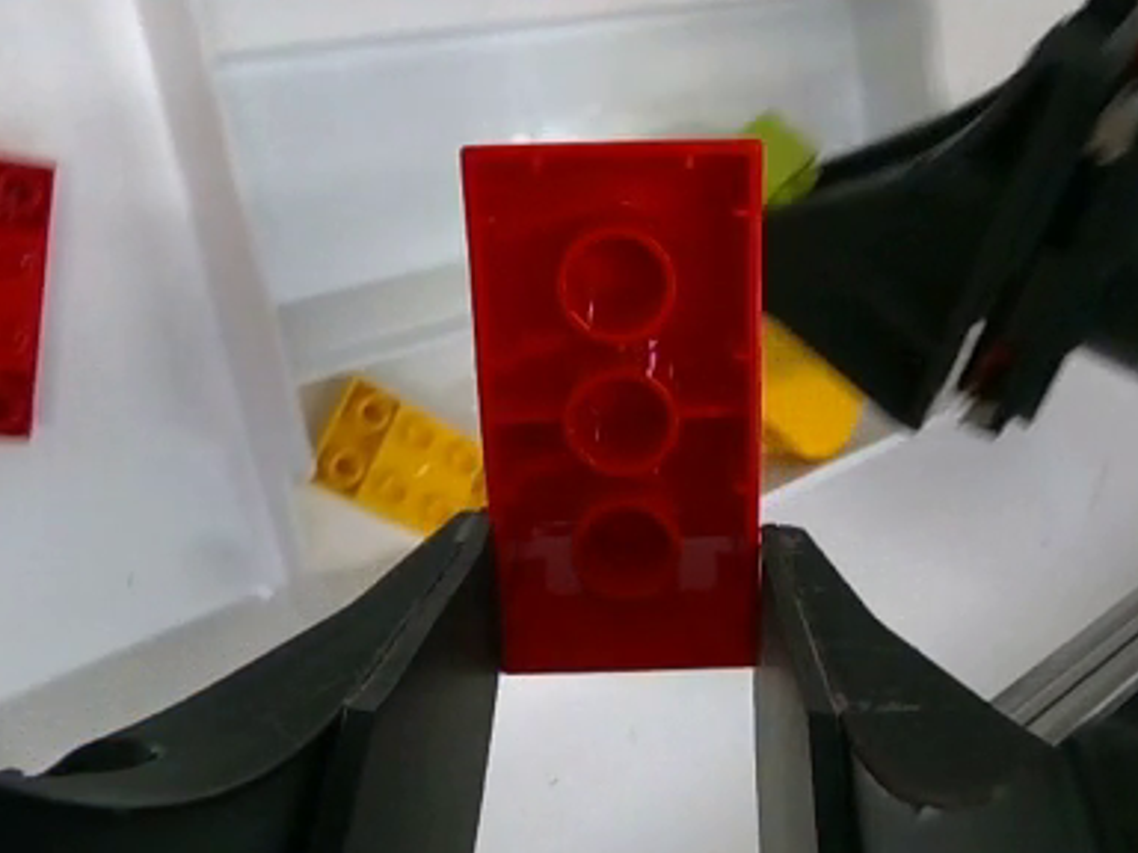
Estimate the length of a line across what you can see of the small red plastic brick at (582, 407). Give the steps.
True size: about 3.1 cm
Edge pixels: (481, 410), (759, 403)
Size in pixels = sqrt((759 - 481)^2 + (410 - 403)^2) = 278 px
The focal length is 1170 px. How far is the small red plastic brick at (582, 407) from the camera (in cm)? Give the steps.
Distance = focal length * true size / size in pixels = 1170 * 3.1 / 278 = 13.0 cm
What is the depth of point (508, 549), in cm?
13.6
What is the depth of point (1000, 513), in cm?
54.6
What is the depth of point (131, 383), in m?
0.292
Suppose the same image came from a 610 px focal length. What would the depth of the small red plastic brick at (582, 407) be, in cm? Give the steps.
Distance = focal length * true size / size in pixels = 610 * 3.1 / 278 = 6.8 cm
